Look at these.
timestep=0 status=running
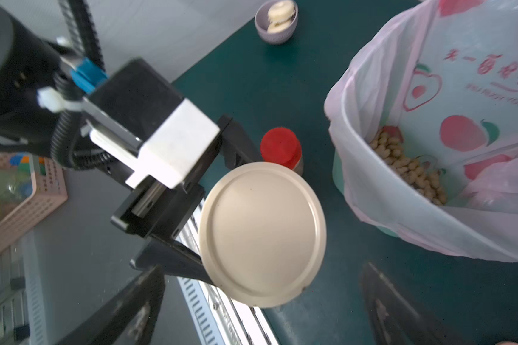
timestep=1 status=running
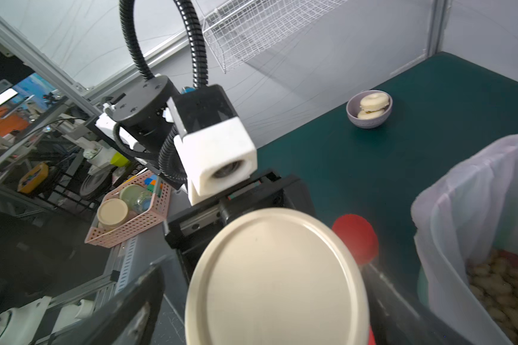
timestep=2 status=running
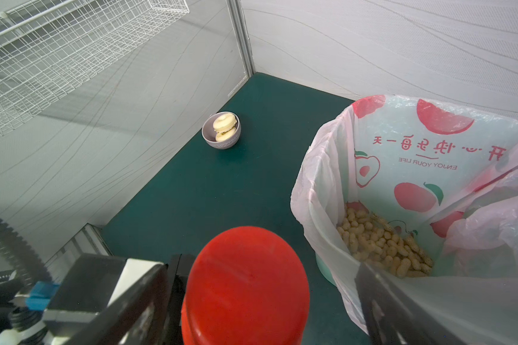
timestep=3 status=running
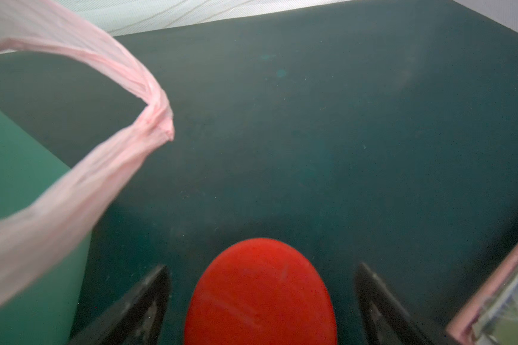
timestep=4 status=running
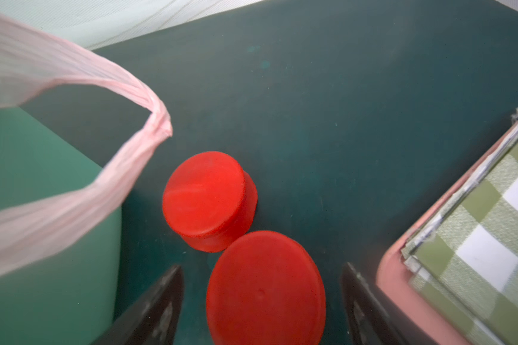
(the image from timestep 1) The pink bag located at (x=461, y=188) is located 0.22 m from the end effector's fingertips.
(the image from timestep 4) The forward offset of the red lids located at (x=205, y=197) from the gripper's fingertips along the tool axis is 0.05 m.
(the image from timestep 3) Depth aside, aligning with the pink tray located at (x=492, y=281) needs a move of 0.12 m right and 0.01 m down.
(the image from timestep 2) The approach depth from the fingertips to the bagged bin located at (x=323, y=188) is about 0.14 m.
